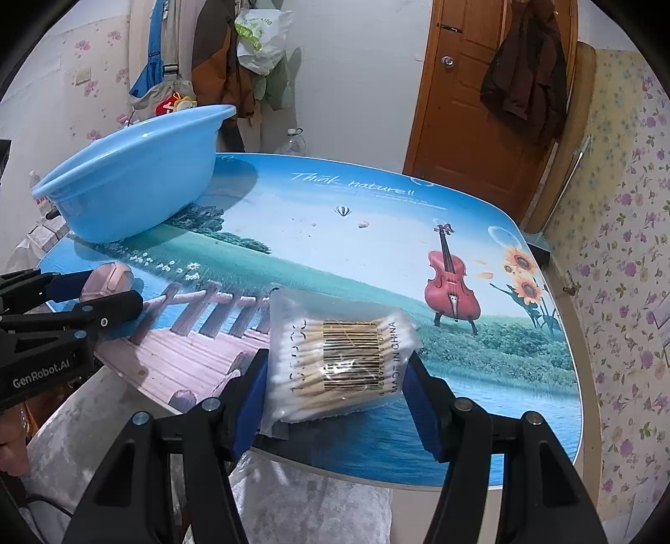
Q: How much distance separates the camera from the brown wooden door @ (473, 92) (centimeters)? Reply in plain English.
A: It's roughly 96.3 centimetres from the lens.
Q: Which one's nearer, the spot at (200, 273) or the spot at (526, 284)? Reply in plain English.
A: The spot at (200, 273), I think.
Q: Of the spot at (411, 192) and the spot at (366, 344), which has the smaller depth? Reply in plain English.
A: The spot at (366, 344) is nearer.
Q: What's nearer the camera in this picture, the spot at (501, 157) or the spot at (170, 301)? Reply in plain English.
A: The spot at (170, 301) sits closer.
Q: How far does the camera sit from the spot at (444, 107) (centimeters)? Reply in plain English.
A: About 109.5 centimetres.
